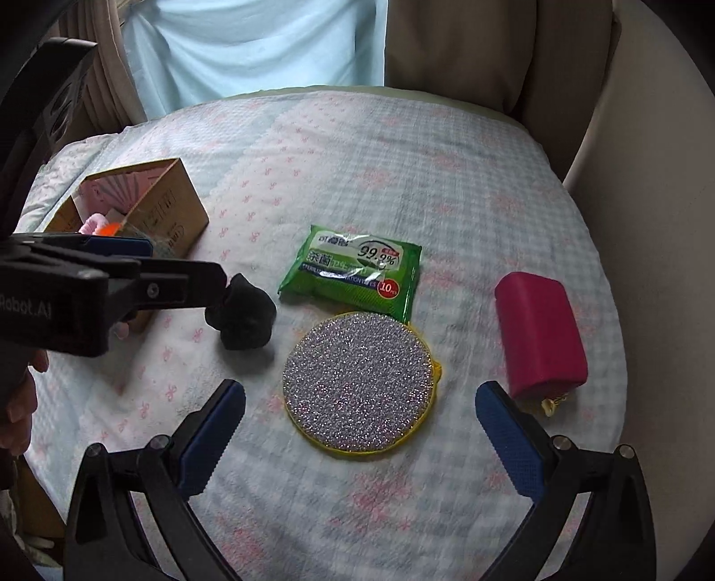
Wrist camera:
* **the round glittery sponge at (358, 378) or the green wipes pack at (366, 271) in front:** The round glittery sponge.
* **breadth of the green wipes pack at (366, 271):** 6.0cm.
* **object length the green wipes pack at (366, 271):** 10.5cm.
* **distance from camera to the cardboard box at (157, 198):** 20.6cm.
